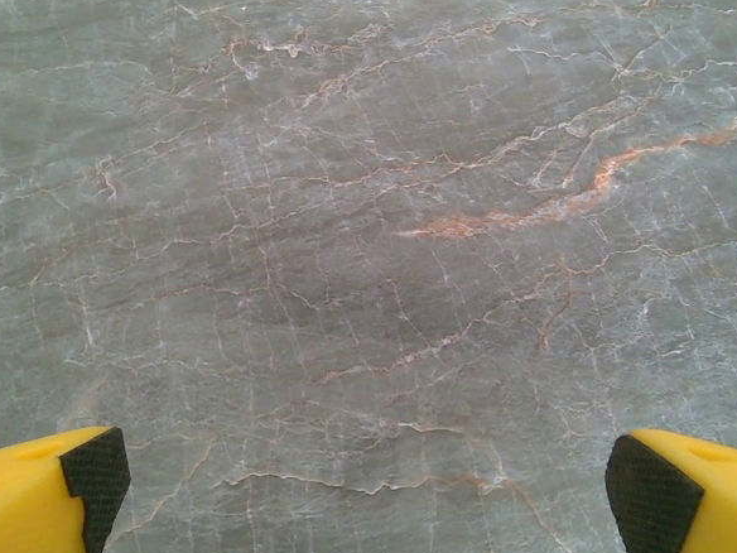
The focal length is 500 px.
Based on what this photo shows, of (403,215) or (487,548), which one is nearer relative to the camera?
(487,548)

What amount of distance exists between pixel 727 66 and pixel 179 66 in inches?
10.95

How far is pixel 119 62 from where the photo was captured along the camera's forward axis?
24.4 centimetres

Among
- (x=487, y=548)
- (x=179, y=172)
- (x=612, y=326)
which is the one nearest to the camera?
(x=487, y=548)

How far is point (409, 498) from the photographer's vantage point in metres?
0.18

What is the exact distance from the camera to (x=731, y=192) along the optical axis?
0.737ft

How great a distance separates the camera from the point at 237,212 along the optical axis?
0.707 ft

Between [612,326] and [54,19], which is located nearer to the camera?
[612,326]

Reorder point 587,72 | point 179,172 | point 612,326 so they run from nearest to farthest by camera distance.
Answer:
point 612,326
point 179,172
point 587,72

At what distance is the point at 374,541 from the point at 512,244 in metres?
0.13

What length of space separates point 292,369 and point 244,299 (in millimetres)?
35

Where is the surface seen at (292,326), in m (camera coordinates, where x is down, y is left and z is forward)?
(0.020, 0.030, 0.198)

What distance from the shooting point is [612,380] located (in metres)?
0.19

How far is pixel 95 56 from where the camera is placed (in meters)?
0.25

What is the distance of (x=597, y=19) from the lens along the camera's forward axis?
261mm

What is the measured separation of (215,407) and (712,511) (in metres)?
0.16

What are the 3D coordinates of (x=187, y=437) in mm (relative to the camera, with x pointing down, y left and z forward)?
(59, 67, 182)

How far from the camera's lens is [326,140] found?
23.0 cm

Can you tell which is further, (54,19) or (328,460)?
(54,19)

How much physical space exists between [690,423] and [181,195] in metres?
0.23

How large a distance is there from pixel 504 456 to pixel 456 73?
17.9 centimetres

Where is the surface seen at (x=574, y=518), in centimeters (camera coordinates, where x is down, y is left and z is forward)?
(8.5, -7.3, 17.5)

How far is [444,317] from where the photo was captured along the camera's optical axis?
201 mm
